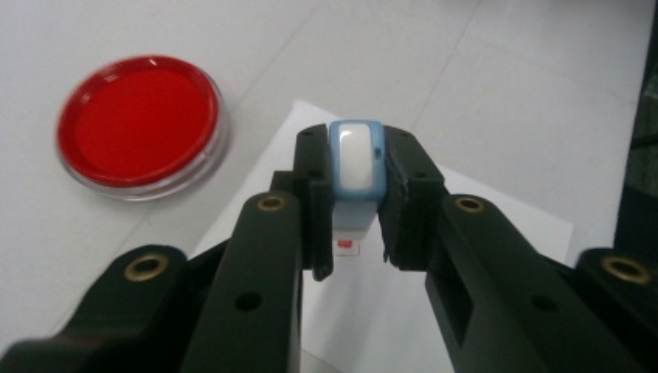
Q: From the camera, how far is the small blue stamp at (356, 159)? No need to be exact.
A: I'd estimate 10 centimeters.
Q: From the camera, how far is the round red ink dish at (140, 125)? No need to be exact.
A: I'd estimate 16 centimeters.
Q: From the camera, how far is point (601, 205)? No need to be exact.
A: I'd estimate 17 centimeters.
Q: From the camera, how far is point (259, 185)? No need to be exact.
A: I'd estimate 17 centimeters.
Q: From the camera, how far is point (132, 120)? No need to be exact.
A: I'd estimate 16 centimeters.
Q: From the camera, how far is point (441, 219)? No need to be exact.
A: I'd estimate 8 centimeters.
